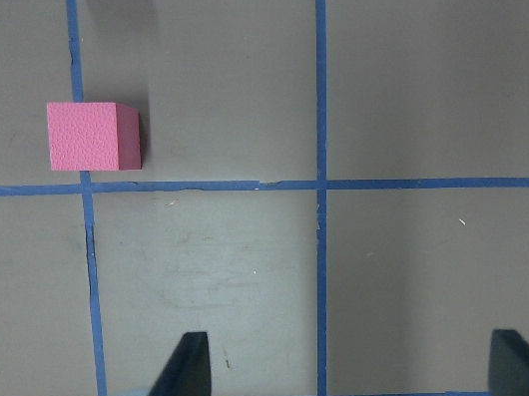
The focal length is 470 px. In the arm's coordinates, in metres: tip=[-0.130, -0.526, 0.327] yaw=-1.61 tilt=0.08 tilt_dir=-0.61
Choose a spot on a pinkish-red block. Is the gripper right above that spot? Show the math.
Pinkish-red block: pixel (91, 137)
Spot straight below the gripper: (319, 220)
Offset right in the image ≈ -0.201 m
Offset up in the image ≈ 0.084 m
Image right, in the arm's axes = (cos(yaw), sin(yaw)) = (cos(-1.61), sin(-1.61)) = (-0.039, -0.999)
Image up, in the arm's axes = (-sin(yaw), cos(yaw)) = (0.999, -0.039)
Move = offset right · image right + offset up · image up = -0.201 · (-0.039, -0.999) + 0.084 · (0.999, -0.039) = (0.092, 0.198) m
Goal = tip + move = (-0.130, -0.526) + (0.092, 0.198) = (-0.038, -0.328) m
Length of the move = √(0.092² + 0.198²) = 0.218 m
Lined up (within 0.02 m)? 0.218 ≥ 0.02, so no
